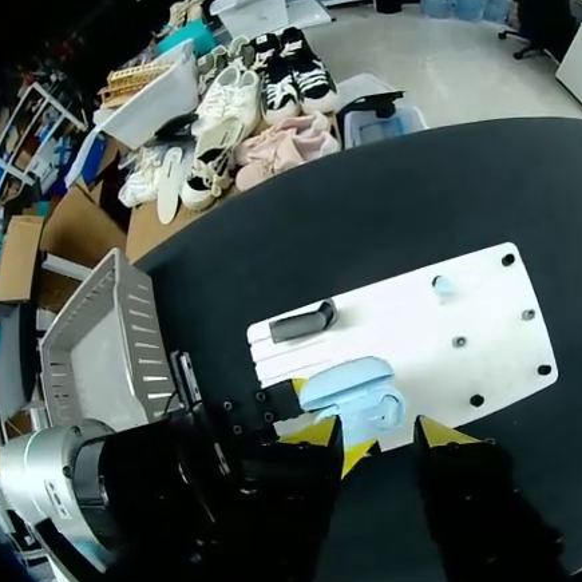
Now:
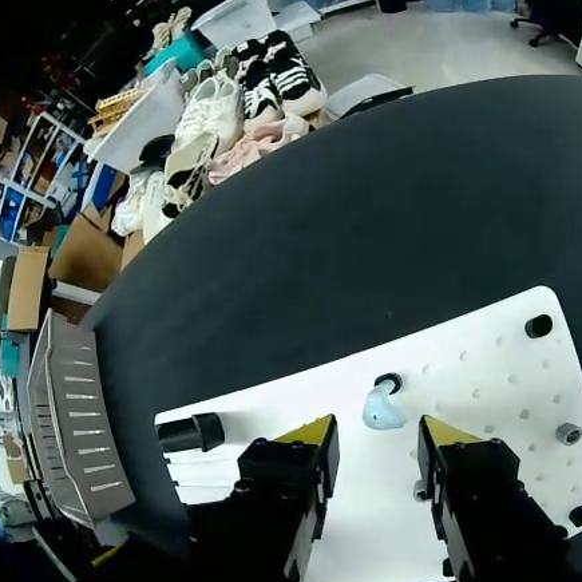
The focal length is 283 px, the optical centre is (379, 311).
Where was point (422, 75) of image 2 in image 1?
[411, 79]
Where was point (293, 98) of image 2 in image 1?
[314, 97]
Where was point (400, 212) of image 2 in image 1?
[435, 199]
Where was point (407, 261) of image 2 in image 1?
[439, 225]
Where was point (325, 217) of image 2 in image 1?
[391, 197]
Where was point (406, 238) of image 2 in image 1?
[438, 214]
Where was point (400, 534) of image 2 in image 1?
[443, 378]
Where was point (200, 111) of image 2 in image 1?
[223, 96]
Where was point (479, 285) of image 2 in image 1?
[476, 240]
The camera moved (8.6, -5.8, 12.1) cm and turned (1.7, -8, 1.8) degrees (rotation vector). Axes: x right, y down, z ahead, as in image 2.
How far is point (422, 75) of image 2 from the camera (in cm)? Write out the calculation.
In image 1: (411, 79)
Lens distortion: too large to triangulate
Depth by eye: about 112.0 cm
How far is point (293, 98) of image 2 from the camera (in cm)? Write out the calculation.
In image 1: (314, 97)
Lens distortion: too large to triangulate
Depth by eye: about 46.2 cm
